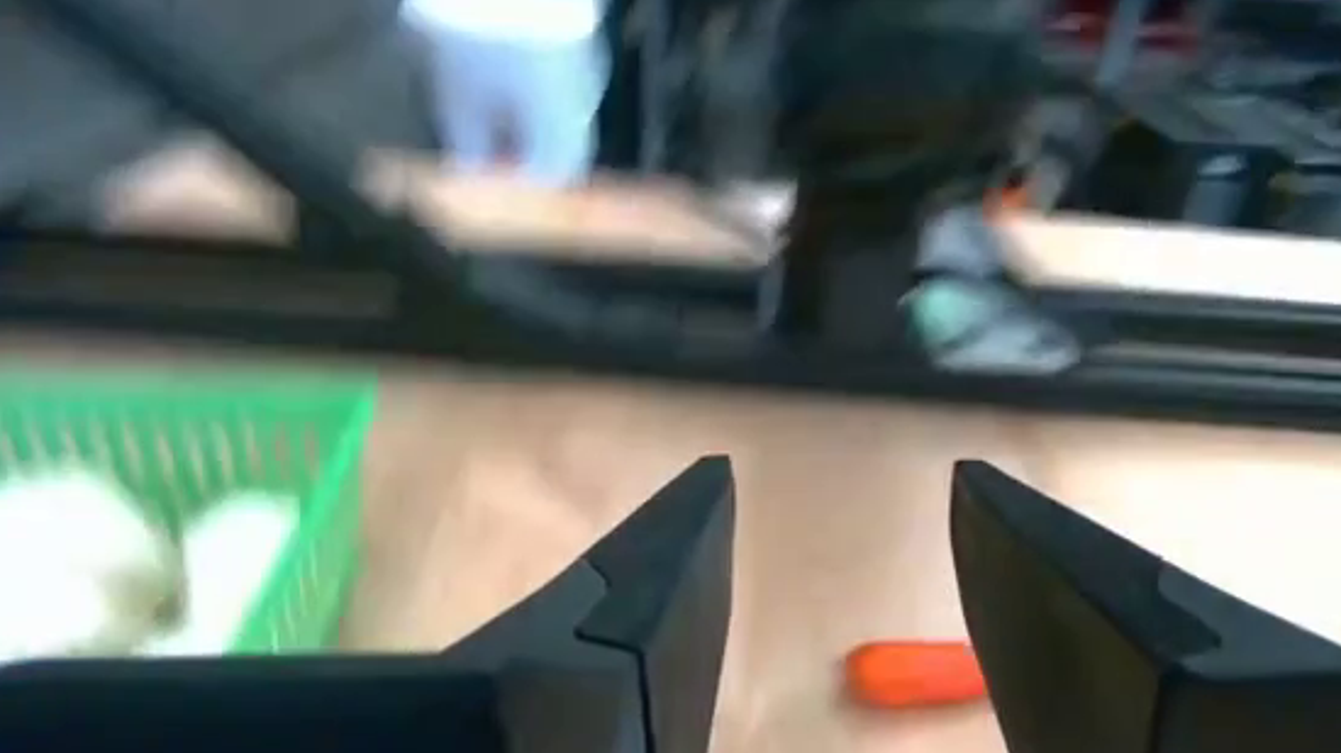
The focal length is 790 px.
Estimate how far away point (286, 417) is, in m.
0.205
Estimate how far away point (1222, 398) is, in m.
0.319
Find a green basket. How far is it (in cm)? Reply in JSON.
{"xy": [196, 437], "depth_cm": 20.2}
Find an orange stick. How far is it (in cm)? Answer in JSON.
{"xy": [900, 671], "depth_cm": 20.3}
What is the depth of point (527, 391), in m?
0.310
